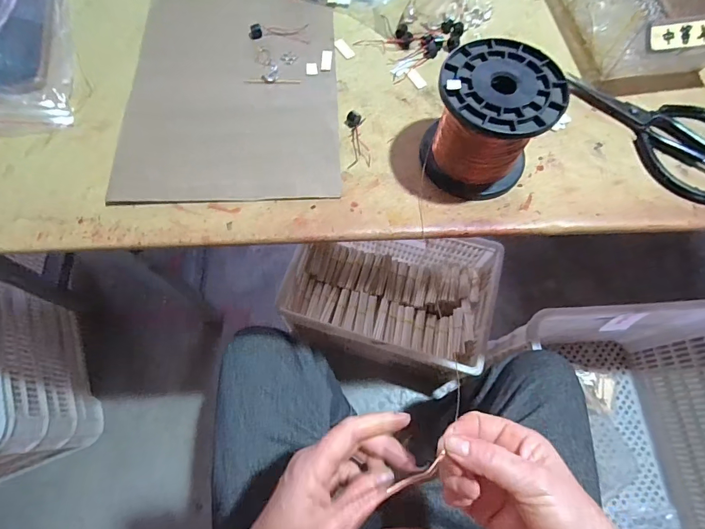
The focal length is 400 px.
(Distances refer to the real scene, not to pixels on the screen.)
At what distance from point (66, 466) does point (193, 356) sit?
352mm

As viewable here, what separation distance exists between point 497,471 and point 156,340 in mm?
1026

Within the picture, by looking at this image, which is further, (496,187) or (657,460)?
(657,460)

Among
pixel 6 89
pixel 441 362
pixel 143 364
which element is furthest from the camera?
pixel 143 364

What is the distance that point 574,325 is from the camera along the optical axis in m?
0.838

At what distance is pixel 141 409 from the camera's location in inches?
39.71

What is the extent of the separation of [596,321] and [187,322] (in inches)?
38.90

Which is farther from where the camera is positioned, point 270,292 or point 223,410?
point 270,292

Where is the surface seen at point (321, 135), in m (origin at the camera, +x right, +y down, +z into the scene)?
(-0.030, -0.125, 0.391)

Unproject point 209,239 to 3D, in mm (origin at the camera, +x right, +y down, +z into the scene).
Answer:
(-123, -21, 345)

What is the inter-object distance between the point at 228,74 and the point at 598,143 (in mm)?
381

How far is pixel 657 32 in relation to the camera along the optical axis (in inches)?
14.62

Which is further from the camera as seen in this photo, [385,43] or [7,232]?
[385,43]

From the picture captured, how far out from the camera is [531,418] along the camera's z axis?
52.8 cm

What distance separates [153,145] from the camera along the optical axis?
0.378 meters

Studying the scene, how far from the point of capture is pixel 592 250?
1.152 meters

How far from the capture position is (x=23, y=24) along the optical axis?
0.424m

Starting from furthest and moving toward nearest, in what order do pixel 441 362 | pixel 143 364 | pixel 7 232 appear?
pixel 143 364, pixel 441 362, pixel 7 232

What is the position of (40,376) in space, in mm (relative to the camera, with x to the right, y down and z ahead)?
(-642, 231, 831)

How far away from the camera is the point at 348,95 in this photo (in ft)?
1.355

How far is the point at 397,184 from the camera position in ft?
1.216

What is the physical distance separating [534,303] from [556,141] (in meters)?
0.846

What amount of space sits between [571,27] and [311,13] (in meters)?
0.292
